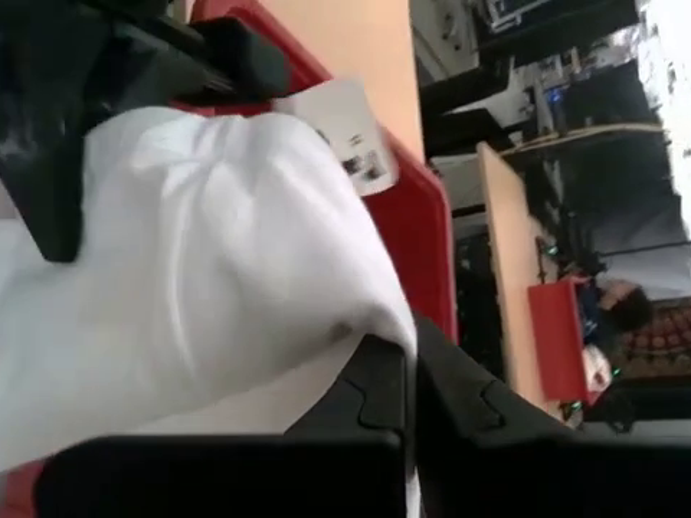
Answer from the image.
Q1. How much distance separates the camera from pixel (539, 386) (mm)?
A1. That's 2062 mm.

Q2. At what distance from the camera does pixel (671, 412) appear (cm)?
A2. About 288.5 cm from the camera.

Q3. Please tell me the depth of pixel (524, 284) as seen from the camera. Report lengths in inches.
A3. I'd say 85.0 in.

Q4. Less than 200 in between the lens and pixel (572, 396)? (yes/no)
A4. yes

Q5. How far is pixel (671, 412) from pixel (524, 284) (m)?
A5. 1.670 m

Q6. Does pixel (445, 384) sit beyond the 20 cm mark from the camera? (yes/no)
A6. no

